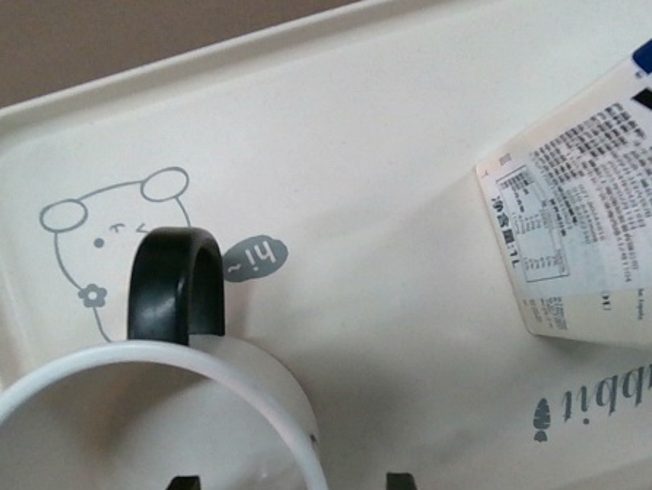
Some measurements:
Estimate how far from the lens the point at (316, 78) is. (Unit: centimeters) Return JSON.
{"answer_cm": 22.8}

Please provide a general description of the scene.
A white mug with a black handle and a carton with printed labelling rest on a pale tray. The tray is decorated with grey printed designs, including a cartoon animal face and some lettering. A brown surface is visible beyond the edge of the tray.

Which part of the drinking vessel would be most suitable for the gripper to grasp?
Its black handle.

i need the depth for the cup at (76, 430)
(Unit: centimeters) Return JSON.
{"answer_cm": 18.0}

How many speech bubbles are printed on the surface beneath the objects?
There is one speech bubble.

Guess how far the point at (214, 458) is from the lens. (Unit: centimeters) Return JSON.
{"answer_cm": 21.3}

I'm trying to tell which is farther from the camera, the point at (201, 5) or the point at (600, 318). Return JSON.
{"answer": "point at (201, 5)"}

